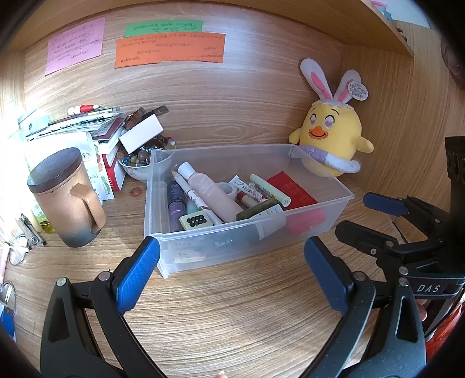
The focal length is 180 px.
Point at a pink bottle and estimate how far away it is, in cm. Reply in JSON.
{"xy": [218, 201], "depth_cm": 23.5}
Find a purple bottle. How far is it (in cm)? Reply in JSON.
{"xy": [176, 201], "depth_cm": 23.4}
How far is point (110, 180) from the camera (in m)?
0.24
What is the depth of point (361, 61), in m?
0.26
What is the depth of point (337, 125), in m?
0.30
